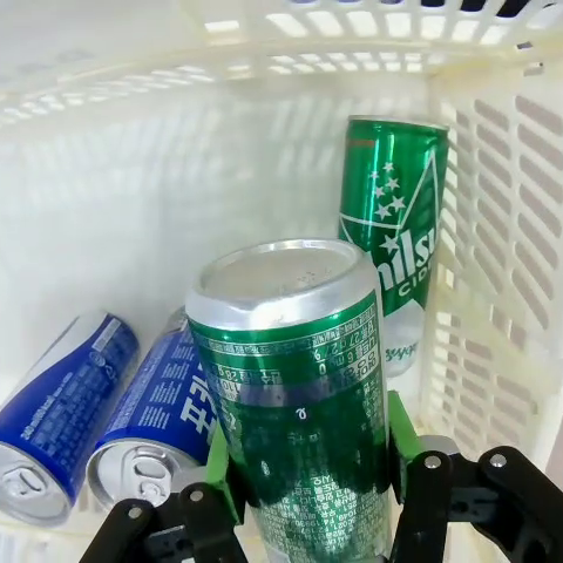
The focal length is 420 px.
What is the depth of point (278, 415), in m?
0.100
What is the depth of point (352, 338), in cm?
9.9
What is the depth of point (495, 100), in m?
0.151
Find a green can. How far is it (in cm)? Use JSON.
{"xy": [299, 399], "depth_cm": 9.8}
